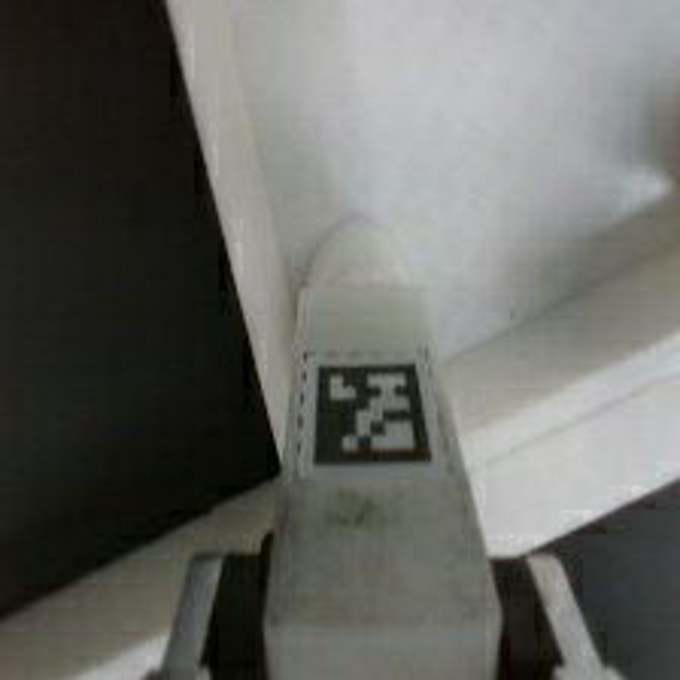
Operator: Find the depth of the point at 141,645. Report lengths in cm. Leave out the unit.
Robot: 14.2
Operator: Find the depth of the point at 314,153. Report lengths in cm. Leave out the unit.
Robot: 13.7
Operator: Find the depth of the point at 116,523. Report lengths in cm. Leave out the unit.
Robot: 16.8
Operator: Find the depth of the point at 387,180. Report lengths in cm. Leave out the unit.
Robot: 13.9
Operator: Find the depth of the point at 22,426. Report lengths in cm. Leave out the unit.
Robot: 15.9
Operator: Find the depth of the point at 657,508. Report lengths in cm. Leave out the unit.
Robot: 17.1
